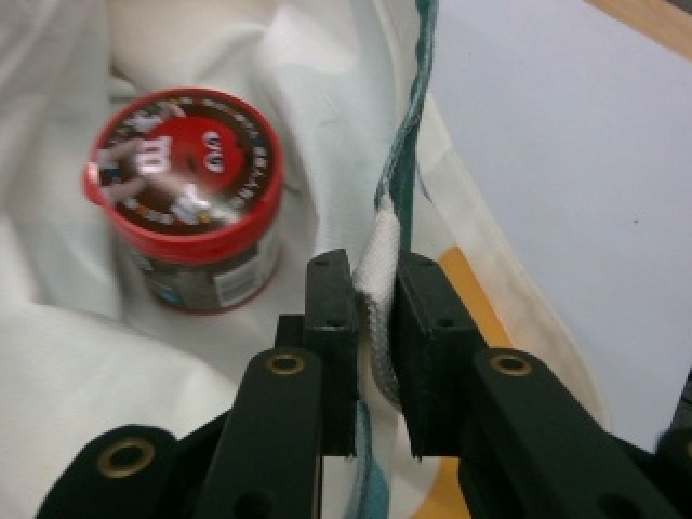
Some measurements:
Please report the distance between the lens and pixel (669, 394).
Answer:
232 mm.
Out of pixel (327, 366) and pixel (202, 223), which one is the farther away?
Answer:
Pixel (202, 223).
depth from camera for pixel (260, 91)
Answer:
215 mm.
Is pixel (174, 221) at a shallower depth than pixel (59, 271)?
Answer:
Yep.
